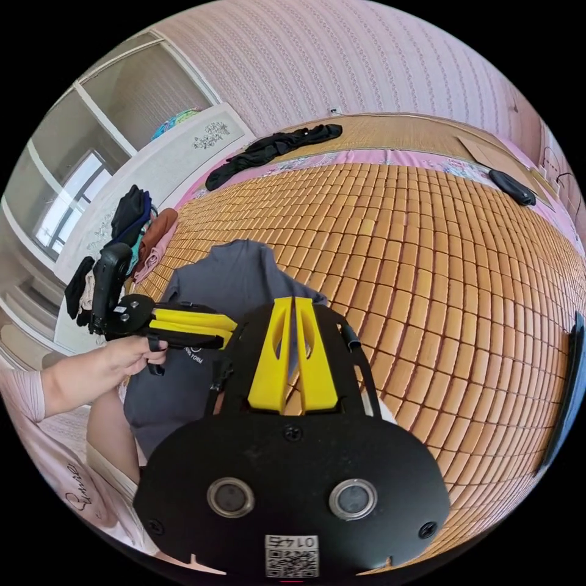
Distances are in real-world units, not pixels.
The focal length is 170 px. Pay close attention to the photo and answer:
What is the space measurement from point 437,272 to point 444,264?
20mm

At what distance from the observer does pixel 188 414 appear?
204 millimetres

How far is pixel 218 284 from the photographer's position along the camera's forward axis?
0.320m

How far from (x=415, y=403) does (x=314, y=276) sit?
0.200 meters

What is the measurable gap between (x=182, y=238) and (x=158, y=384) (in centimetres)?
51.0

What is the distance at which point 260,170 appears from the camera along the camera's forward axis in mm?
570

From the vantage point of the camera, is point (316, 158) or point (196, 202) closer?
point (316, 158)

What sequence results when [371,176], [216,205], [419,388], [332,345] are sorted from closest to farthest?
[332,345] < [419,388] < [371,176] < [216,205]

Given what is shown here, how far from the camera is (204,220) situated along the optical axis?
0.524 m

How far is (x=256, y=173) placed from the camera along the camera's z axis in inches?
22.62

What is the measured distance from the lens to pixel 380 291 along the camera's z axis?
0.631 ft

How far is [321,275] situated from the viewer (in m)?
0.236

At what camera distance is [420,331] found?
155mm

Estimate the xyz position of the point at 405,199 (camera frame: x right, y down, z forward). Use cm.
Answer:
(20.3, -18.2, 23.9)

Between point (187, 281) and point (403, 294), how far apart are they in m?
0.444

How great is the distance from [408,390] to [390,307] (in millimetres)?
94

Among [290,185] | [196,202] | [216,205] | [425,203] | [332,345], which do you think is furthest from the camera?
[196,202]

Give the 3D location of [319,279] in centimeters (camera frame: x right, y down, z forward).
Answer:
(3.6, -2.8, 23.5)

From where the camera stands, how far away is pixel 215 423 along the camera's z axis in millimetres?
45

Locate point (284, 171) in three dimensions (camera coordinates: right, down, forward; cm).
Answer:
(-3.1, -42.2, 47.3)

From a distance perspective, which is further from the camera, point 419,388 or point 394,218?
point 394,218

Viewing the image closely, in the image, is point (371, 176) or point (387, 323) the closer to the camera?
point (387, 323)

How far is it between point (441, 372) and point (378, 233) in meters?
0.204
